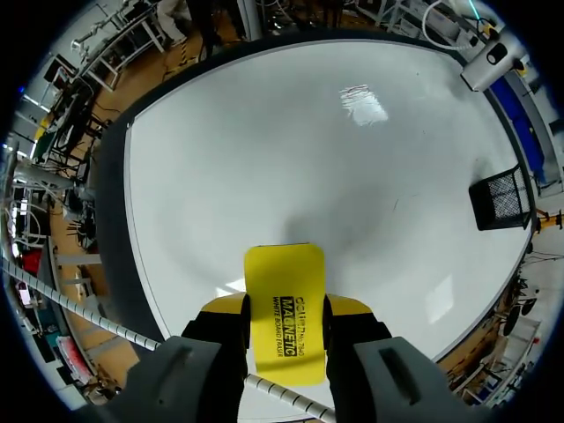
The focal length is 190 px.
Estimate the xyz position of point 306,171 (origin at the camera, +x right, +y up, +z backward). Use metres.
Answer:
(0.021, 0.048, -0.196)

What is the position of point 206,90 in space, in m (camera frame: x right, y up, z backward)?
(-0.125, 0.196, -0.222)

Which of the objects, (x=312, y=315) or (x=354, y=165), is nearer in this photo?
(x=312, y=315)

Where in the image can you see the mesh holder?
(502, 198)

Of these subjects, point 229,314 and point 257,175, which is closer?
point 229,314

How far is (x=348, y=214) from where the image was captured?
188 mm

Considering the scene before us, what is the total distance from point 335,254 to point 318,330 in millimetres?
101

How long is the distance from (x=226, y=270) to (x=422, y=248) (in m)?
0.230

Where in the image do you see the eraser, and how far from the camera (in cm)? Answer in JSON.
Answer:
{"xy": [284, 308], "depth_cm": 9.8}

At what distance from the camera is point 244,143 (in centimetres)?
20.5

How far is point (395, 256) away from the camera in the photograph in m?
0.179

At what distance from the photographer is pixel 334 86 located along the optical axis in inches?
8.19

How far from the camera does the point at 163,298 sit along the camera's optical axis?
18.9 cm

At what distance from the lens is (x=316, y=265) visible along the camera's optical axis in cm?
10.6

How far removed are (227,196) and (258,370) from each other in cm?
17.1

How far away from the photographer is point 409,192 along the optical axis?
0.609 ft

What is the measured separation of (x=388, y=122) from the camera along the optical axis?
197 mm

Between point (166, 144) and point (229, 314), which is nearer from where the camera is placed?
point (229, 314)

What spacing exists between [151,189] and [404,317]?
372 mm
